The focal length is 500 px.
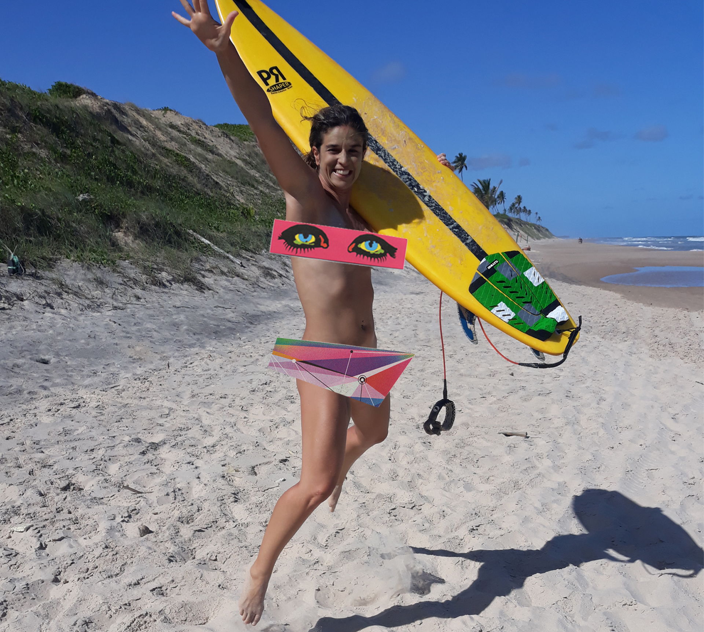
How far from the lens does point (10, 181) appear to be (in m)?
8.00

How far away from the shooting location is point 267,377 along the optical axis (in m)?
4.90

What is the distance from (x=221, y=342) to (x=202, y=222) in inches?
184

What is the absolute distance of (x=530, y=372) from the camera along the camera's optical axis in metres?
5.27

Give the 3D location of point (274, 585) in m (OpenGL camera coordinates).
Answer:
(-0.33, -1.16, -2.14)

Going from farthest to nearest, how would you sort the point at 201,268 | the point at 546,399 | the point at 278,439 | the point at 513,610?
the point at 201,268 > the point at 546,399 > the point at 278,439 > the point at 513,610

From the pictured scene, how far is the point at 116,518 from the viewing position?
8.25 feet

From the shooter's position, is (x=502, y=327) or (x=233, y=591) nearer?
(x=233, y=591)

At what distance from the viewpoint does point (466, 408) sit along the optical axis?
14.0 ft

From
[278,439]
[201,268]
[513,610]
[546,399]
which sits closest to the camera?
[513,610]

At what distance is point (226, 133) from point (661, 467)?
2133 centimetres

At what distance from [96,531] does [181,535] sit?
40 cm

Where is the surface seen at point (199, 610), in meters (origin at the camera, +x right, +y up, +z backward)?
(-0.60, -1.16, -1.96)

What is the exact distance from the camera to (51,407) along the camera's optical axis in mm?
3914

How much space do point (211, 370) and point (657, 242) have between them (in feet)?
233

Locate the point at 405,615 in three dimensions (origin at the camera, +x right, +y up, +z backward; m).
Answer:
(0.22, -1.21, -2.00)

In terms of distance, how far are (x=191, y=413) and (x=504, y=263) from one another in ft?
8.83

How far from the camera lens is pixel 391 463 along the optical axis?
3244mm

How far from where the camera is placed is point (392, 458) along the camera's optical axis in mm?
3305

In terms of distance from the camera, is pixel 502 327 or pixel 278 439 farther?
pixel 278 439

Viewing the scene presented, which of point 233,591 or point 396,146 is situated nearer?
point 233,591

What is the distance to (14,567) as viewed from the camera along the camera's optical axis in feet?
6.93

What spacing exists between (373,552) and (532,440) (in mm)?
1744
